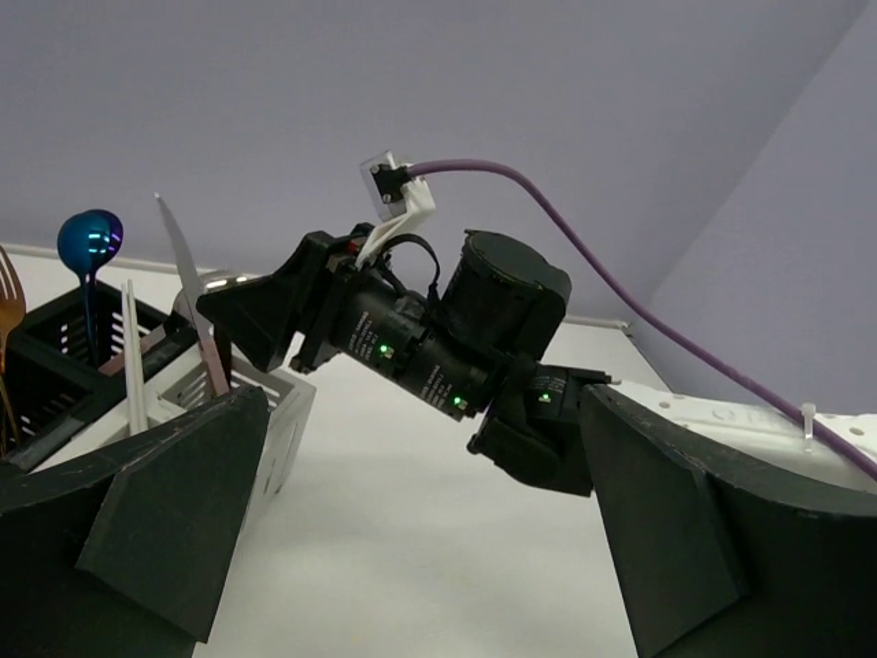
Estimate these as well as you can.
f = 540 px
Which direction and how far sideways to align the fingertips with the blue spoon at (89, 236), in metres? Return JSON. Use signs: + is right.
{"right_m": -0.283}
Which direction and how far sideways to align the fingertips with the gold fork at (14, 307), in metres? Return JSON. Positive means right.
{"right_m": -0.299}
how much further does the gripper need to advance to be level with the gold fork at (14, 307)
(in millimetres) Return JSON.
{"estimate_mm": 174}
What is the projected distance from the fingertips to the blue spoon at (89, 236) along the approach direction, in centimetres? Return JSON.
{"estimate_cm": 25.8}
